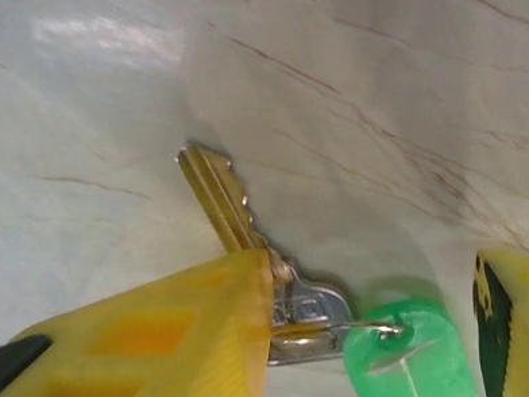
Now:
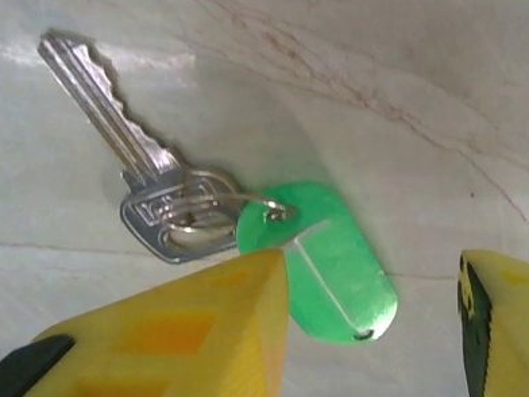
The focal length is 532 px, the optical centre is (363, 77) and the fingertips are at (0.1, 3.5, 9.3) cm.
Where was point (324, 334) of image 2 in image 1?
out of view
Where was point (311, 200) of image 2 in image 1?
[422, 320]
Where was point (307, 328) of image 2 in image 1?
out of view
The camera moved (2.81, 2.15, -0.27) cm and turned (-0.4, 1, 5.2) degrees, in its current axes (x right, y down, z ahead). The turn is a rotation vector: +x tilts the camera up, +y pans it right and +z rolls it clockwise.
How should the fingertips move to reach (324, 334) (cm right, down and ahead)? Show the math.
Match in image 1: out of view, so can't triangulate
Estimated depth ≈ 11.2 cm
Right of the camera = (x - centre x) · depth / focal length = (324 - 363) · 11.2 / 532 = -0.8 cm
Down from the camera = (y - centre y) · depth / focal length = (334 - 77) · 11.2 / 532 = 5.4 cm
Offset = (right, down, depth) - fingertips = (-0.8, 5.4, 11.2) - (0.1, 3.5, 9.3) = (-0.9, 1.9, 1.9) cm
Between the fingers? no
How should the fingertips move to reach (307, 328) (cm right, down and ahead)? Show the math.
Match in image 1: out of view, so can't triangulate
Estimated depth ≈ 11.1 cm
Right of the camera = (x - centre x) · depth / focal length = (307 - 363) · 11.1 / 532 = -1.2 cm
Down from the camera = (y - centre y) · depth / focal length = (328 - 77) · 11.1 / 532 = 5.2 cm
Offset = (right, down, depth) - fingertips = (-1.2, 5.2, 11.1) - (0.1, 3.5, 9.3) = (-1.3, 1.7, 1.8) cm
Between the fingers? no
